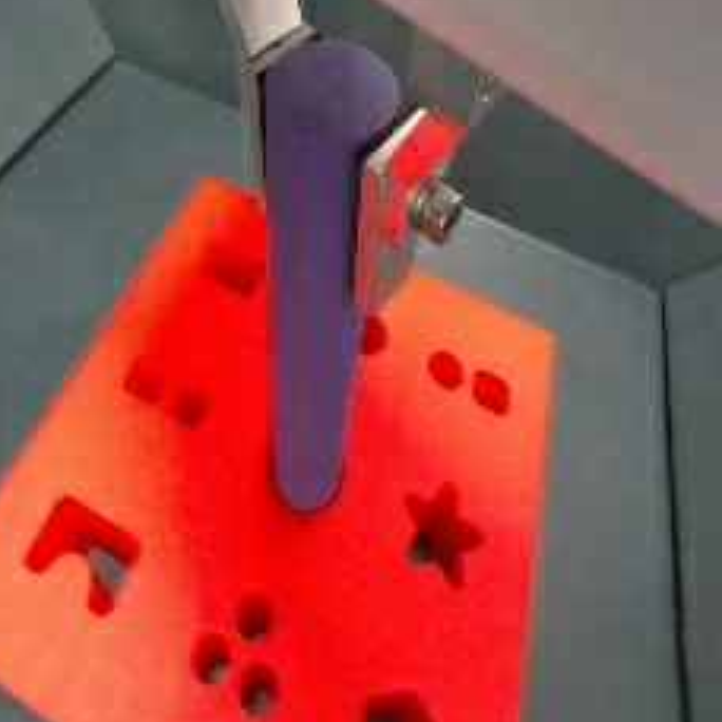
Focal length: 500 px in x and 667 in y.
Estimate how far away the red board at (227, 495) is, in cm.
21.9
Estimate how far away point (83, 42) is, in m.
0.44
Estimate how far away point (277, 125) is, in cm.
11.1
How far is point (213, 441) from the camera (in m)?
0.24
